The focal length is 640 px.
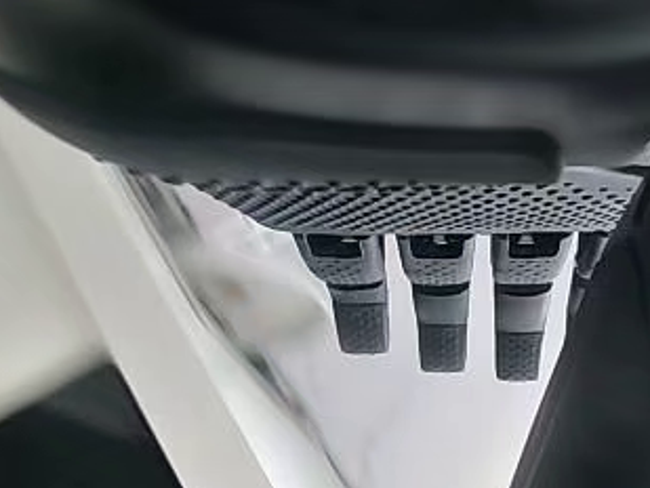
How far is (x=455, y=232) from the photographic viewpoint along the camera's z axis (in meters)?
0.114

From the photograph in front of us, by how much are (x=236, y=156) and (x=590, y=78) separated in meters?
0.031

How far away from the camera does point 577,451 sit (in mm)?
62

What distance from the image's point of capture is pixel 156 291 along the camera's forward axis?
367 millimetres

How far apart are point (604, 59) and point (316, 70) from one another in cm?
2.2

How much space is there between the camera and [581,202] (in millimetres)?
89

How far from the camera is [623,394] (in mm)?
57

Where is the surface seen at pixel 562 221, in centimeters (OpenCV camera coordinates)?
(3.7, -0.4, 9.7)

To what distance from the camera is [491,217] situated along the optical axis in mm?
100

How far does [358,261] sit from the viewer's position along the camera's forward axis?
14.8cm

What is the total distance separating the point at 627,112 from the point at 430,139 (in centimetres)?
1.7

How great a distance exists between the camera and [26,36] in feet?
0.192

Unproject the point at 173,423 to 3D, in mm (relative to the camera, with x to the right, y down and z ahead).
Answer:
(-77, 94, 350)

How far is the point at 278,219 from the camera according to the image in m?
0.105

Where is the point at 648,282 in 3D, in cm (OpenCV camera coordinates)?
(3.0, 0.3, 5.6)

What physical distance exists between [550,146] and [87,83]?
3.7cm
